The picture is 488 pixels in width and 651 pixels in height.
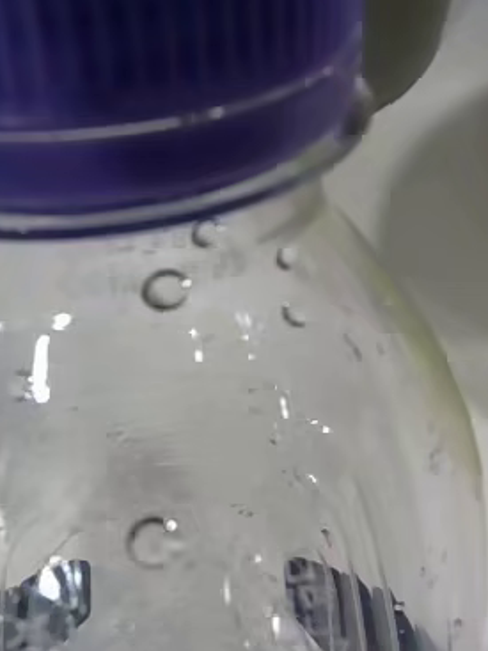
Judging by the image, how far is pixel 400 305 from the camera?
1.212 ft

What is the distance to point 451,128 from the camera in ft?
1.382

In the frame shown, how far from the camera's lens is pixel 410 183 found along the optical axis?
1.352 ft

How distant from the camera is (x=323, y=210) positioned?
37.6cm

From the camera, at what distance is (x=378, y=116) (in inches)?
16.97

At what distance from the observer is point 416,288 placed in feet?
1.264

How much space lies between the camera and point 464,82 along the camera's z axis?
0.432 m

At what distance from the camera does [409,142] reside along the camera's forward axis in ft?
1.386

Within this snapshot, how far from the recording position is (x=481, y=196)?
40.2cm
